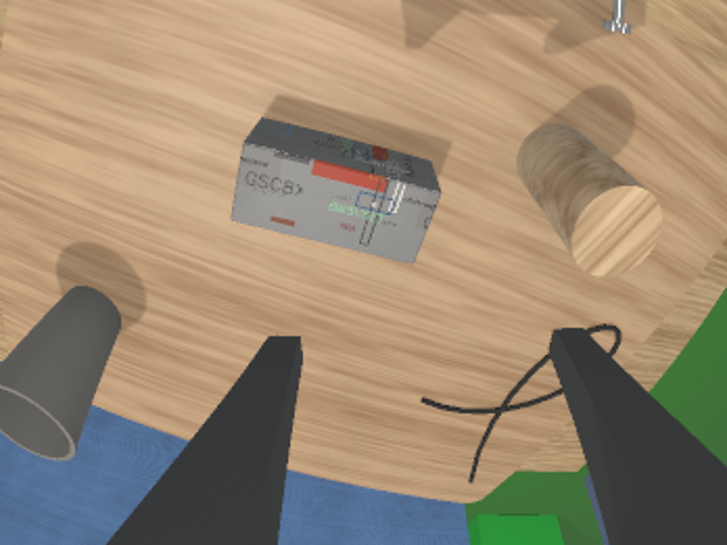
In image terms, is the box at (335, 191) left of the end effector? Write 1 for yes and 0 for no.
1

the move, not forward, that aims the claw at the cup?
183 mm to the left, 93 mm down

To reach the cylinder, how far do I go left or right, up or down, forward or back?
67 mm to the right, 3 mm up, 74 mm forward

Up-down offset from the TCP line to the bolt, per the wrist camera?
78 mm up

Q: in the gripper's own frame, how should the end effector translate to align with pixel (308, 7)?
42 mm to the left, 68 mm up

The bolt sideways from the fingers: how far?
102 mm to the right

